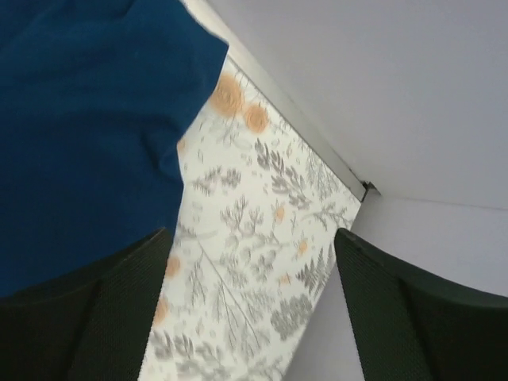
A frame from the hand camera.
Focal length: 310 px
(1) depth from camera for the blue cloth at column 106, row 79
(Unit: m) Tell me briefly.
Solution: Somewhere near 0.22 m.
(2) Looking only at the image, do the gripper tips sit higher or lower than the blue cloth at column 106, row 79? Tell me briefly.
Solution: In the image, the gripper tips appear lower than the blue cloth at column 106, row 79.
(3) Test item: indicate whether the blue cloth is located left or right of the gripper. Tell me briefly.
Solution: Left.
